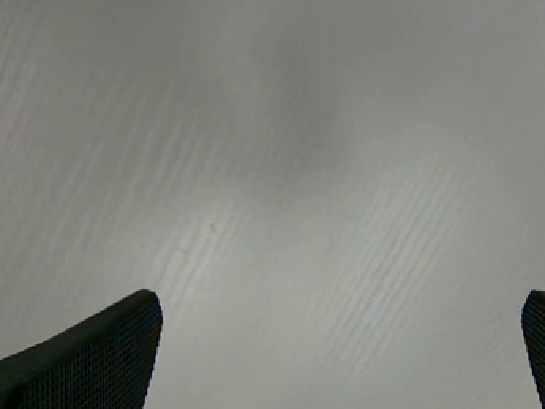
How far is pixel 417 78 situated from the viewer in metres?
0.26

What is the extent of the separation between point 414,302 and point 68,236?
153mm

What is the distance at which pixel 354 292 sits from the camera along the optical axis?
28.0cm

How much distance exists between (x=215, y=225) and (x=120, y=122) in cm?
5.5

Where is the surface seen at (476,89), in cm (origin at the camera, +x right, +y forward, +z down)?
(8.8, 26.2, -5.0)

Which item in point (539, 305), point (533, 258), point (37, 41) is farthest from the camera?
point (533, 258)

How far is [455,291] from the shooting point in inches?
11.26

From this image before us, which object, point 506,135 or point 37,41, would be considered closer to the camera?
point 37,41

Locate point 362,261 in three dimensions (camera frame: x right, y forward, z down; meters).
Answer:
(0.041, 0.276, 0.026)

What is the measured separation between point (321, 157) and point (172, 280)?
0.08 metres

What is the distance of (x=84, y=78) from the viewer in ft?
0.80

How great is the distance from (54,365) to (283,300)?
178 millimetres

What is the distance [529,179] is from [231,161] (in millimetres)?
137

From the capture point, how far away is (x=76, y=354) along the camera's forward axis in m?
0.11

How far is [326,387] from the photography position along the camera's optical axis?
0.29 meters

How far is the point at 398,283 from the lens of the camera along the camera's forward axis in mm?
281

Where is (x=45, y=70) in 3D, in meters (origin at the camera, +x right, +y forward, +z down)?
(-0.082, 0.241, -0.049)

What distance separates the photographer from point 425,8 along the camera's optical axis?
25.1cm

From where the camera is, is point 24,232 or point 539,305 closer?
point 539,305

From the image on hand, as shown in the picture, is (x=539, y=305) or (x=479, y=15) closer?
(x=539, y=305)

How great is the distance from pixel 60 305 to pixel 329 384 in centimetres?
12.4

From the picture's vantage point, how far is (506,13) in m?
0.26

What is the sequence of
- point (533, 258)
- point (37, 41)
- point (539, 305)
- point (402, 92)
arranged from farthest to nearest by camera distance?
point (533, 258), point (402, 92), point (37, 41), point (539, 305)
